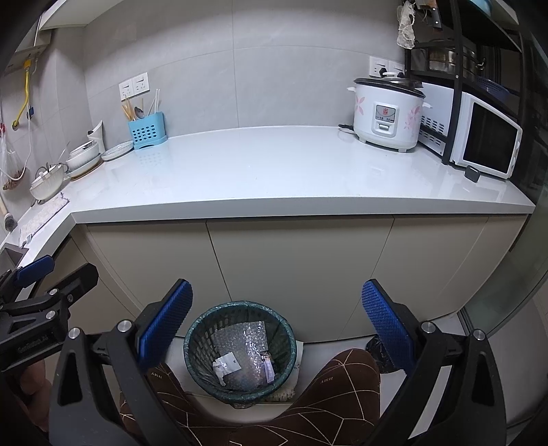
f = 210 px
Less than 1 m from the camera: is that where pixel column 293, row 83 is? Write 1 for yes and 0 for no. 1
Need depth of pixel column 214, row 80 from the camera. approximately 0.643 m
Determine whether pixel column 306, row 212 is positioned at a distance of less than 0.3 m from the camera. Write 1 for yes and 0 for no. 0
